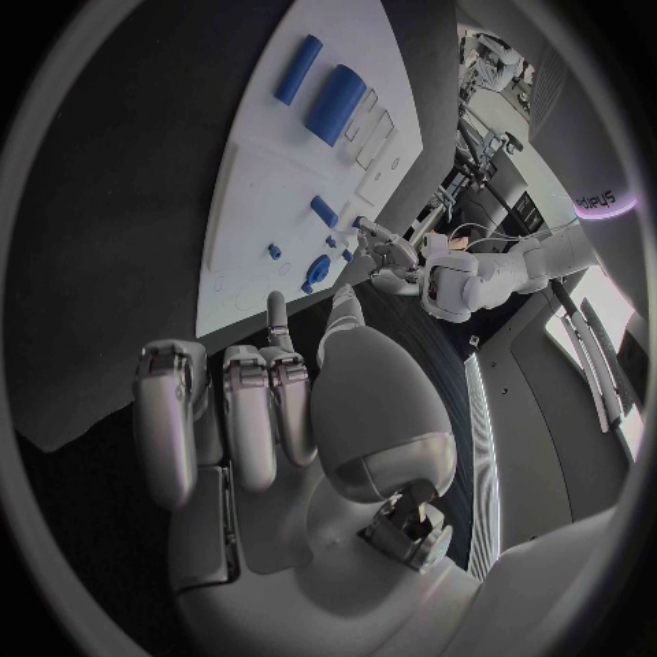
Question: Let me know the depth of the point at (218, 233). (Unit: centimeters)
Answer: Roughly 14.6 cm from the viewpoint.

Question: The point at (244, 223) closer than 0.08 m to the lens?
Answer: no

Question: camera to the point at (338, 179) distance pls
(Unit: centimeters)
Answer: About 21.7 cm.

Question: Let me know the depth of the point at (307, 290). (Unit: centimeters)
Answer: That's 36.5 cm.

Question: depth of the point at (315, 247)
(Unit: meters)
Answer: I'd estimate 0.298 m.

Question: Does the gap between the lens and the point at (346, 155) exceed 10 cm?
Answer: yes

